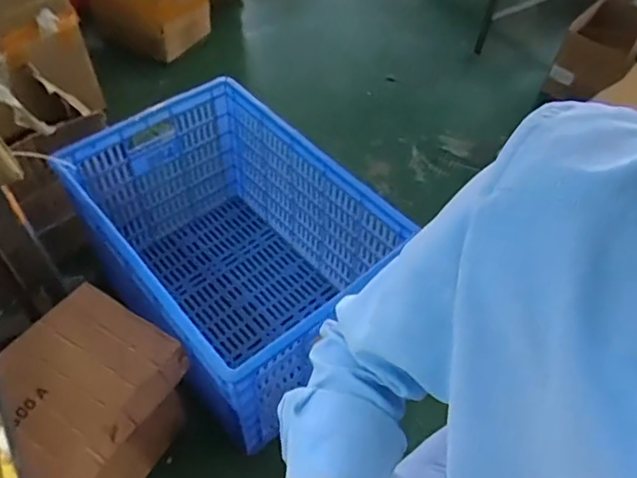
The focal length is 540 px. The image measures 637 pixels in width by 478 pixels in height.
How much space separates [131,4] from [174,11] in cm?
13.8

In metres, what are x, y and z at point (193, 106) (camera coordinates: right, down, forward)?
(-0.298, -0.315, 1.289)

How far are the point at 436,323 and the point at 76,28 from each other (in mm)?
1500

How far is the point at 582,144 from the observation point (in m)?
0.265

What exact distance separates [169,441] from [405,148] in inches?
48.40

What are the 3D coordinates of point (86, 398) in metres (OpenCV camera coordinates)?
(-0.411, 0.282, 0.960)

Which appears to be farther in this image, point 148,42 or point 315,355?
point 148,42

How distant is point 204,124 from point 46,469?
819 mm

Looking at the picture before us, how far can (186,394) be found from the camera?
4.020ft

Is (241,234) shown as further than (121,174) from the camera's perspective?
Yes

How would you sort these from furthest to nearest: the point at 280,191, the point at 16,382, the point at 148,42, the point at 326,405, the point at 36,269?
the point at 148,42 → the point at 280,191 → the point at 36,269 → the point at 16,382 → the point at 326,405

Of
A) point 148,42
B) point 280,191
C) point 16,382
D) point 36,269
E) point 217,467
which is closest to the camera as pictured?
point 16,382

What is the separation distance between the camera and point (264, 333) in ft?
4.469

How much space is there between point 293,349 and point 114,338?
0.343m

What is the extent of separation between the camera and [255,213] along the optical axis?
1560mm

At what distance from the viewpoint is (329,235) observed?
53.26 inches

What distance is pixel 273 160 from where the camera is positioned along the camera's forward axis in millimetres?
1343

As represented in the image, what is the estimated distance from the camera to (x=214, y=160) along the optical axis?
1459mm

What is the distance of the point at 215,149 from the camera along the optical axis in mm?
1427

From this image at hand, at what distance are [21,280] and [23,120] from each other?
1.166ft

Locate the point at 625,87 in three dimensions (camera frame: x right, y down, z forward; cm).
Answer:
(104.6, -51.6, 184.4)

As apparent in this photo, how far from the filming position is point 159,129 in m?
1.235

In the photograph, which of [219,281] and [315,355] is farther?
[219,281]
